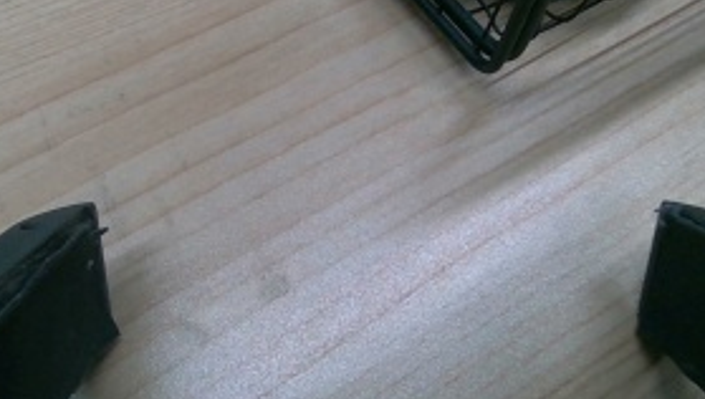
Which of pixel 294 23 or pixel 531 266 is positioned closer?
pixel 531 266

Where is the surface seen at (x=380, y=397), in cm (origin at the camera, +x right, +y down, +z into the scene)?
(0.4, 3.3, 9.3)

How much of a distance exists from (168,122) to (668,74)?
111 mm

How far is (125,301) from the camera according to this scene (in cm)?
9.7

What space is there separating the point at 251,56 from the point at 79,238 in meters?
0.064

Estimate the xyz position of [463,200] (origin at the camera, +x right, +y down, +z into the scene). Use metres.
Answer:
(0.022, 0.000, 0.110)

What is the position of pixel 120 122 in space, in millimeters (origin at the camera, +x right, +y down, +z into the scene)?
(-50, -16, 113)

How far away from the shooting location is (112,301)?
0.097 m

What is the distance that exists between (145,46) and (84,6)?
0.021 metres

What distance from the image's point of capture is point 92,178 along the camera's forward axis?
0.107 metres

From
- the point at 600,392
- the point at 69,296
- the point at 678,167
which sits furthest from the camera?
the point at 678,167

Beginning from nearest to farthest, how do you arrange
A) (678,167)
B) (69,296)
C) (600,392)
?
(69,296) < (600,392) < (678,167)

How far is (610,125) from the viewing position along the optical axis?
0.120m

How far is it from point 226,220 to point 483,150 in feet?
0.178

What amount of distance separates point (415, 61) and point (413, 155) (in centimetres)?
2.4

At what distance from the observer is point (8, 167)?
10.7cm

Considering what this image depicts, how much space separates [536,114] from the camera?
12.0 cm

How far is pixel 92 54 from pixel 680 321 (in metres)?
0.124

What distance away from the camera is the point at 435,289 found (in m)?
0.102

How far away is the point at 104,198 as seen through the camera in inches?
4.15

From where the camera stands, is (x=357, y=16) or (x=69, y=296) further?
(x=357, y=16)

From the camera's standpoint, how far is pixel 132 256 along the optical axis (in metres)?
0.101
